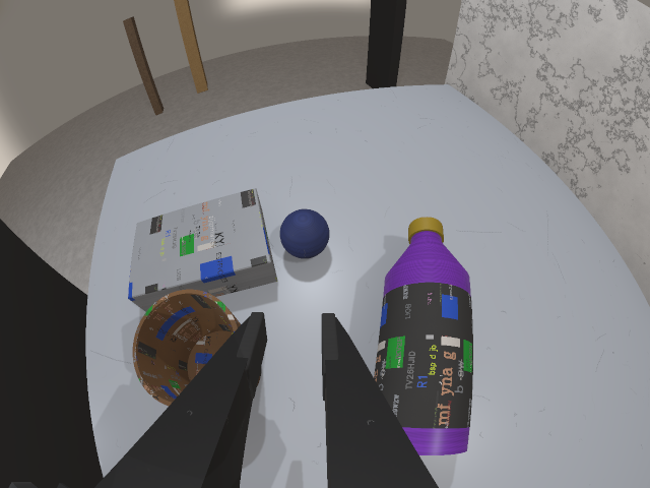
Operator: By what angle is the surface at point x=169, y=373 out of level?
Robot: 87°
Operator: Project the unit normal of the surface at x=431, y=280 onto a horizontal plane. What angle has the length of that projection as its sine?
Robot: 13°
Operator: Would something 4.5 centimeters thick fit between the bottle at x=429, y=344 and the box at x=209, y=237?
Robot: Yes
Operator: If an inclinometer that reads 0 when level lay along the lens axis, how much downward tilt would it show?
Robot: 56°
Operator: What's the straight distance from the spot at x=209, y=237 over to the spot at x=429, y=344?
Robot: 18.6 centimeters
